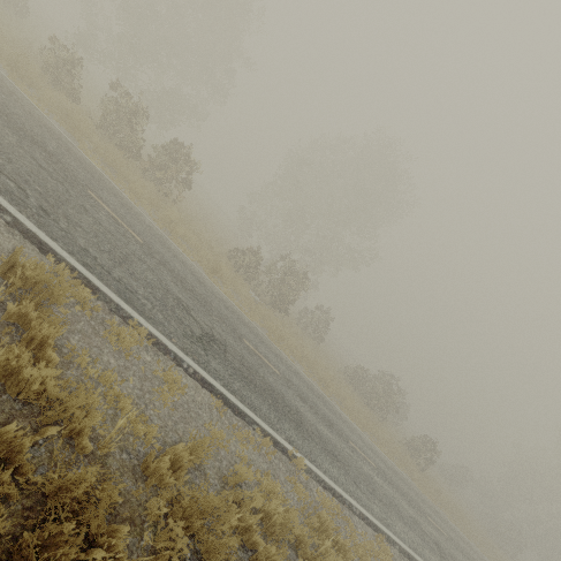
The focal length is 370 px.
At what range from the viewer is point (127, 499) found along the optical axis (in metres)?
3.66

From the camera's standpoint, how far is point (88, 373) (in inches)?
176

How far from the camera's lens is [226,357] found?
28.6 ft

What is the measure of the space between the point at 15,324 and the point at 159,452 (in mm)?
2326

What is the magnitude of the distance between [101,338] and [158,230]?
7832mm

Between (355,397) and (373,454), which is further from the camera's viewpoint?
(355,397)

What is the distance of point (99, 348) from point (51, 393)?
1783 mm

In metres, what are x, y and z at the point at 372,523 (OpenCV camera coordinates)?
(2.31, 6.18, 9.35)

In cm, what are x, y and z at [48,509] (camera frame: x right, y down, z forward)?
(-199, 196, 299)

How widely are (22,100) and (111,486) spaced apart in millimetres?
11296

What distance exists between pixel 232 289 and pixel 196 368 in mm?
10705

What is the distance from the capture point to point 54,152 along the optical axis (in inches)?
348

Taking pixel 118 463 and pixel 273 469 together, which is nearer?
pixel 118 463

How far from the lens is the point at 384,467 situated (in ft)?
50.9

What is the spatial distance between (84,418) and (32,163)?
19.8ft

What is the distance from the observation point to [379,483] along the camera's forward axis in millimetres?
12585

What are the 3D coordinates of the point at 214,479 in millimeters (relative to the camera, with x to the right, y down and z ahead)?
(-956, 2869, 5170)

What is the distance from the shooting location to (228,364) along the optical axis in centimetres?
852

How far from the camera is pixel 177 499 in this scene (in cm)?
423

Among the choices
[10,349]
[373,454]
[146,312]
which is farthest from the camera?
[373,454]

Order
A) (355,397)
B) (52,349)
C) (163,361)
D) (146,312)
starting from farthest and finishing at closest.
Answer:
(355,397)
(146,312)
(163,361)
(52,349)
